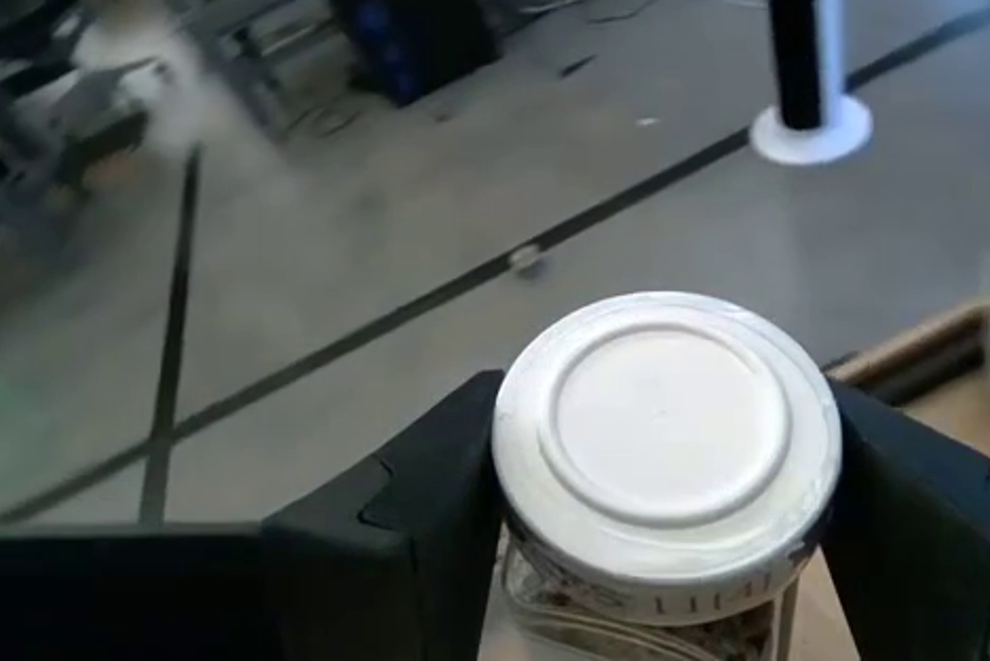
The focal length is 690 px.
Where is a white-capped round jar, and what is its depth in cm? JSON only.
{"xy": [665, 442], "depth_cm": 8.5}
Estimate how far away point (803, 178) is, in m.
1.708
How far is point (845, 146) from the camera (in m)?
1.714
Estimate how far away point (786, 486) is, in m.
0.081
